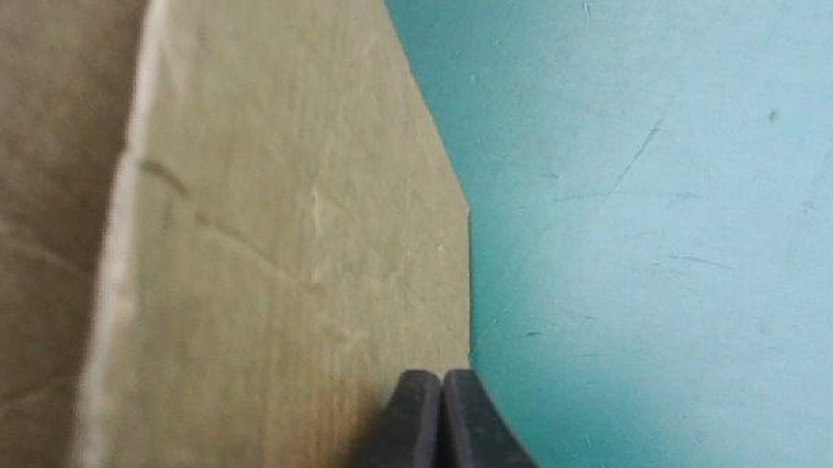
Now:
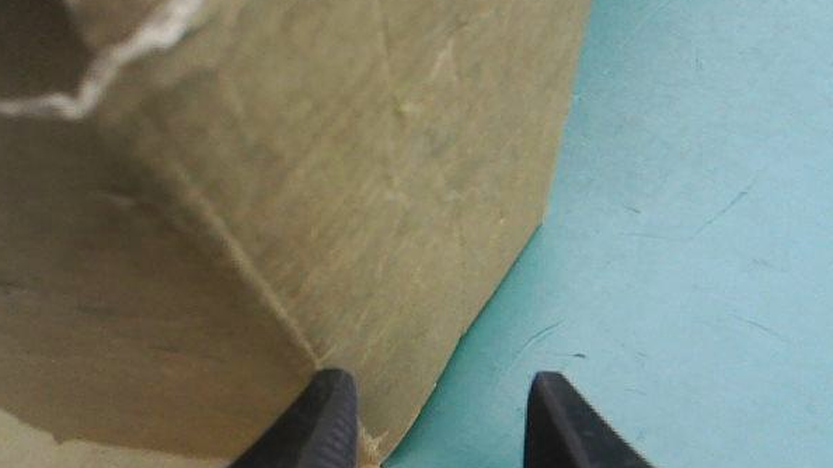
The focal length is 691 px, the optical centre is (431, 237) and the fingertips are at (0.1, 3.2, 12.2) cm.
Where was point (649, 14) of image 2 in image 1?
out of view
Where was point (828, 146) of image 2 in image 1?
[730, 58]
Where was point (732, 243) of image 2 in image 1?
[654, 183]
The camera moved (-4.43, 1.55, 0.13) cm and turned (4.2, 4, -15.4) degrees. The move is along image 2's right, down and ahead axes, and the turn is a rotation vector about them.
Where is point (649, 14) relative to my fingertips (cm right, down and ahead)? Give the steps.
In image 1: out of view, so can't triangulate
Depth ~ 27.0 cm
Right of the camera = (x - centre x) * depth / focal length = (649 - 431) * 27.0 / 691 = 8.5 cm
Down from the camera = (y - centre y) * depth / focal length = (14 - 237) * 27.0 / 691 = -8.7 cm
Offset = (right, down, depth) - fingertips = (8.5, -8.7, 27.0) - (0.1, 3.2, 12.2) = (8.4, -11.9, 14.8) cm
Would closing now pinch that exact spot? no
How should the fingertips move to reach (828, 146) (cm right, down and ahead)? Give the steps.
In image 1: (730, 58)
Lens distortion: small
With the camera's turn undone = (730, 58) rotated by (-4.2, -4, 15.4) degrees = (700, 190)
Disparity in x = 700 - 828 = -128 px
Pixels from centre = 700 - 431 = 269 px
Depth = (focal length * move right - pixels from centre * move ahead) / disparity = (691 * (-4.43) - 269 * 0.13) / (-128) = (-3061.13 - 34.97) / (-128) = -3096.1 / (-128) = 24.2 cm
Right of the camera ~ 13.7 cm
Down from the camera ~ -3.2 cm
Offset = (right, down, depth) - fingertips = (13.7, -3.2, 24.2) - (0.1, 3.2, 12.2) = (13.6, -6.4, 12.0) cm
Would closing now pinch that exact spot? no
